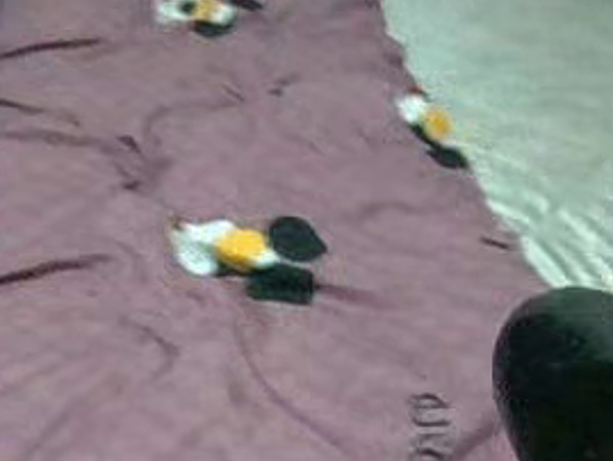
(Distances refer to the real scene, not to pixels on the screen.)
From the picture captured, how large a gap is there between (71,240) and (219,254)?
11.4 centimetres

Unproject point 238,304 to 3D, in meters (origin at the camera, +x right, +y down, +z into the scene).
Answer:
(-0.049, 0.053, 0.660)

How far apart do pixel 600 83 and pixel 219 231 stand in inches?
23.44

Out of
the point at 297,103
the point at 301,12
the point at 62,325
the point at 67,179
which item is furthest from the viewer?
the point at 301,12

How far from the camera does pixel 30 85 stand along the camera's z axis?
879mm

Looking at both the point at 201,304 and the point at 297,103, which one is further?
the point at 297,103

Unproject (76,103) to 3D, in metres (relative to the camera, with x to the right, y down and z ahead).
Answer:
(-0.217, -0.119, 0.862)

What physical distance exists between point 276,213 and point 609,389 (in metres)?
0.680

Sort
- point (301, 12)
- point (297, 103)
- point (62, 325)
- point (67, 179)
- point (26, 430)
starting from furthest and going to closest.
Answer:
point (301, 12), point (297, 103), point (67, 179), point (62, 325), point (26, 430)

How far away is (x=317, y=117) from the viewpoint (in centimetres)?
89.1

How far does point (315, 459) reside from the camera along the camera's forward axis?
0.540 metres

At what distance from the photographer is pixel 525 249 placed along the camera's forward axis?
0.815 m

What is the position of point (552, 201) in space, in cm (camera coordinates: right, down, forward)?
(22.0, -2.4, 88.6)

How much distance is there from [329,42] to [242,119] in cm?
21.4

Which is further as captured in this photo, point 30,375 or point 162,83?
point 162,83

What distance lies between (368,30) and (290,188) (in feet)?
1.158

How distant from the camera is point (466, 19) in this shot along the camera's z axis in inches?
49.36

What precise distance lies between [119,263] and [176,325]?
0.262 feet

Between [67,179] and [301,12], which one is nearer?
[67,179]

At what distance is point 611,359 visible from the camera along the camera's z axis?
0.085 metres

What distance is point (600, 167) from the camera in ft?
3.132

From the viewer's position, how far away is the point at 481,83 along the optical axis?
108.9cm

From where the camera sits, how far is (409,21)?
4.007 ft
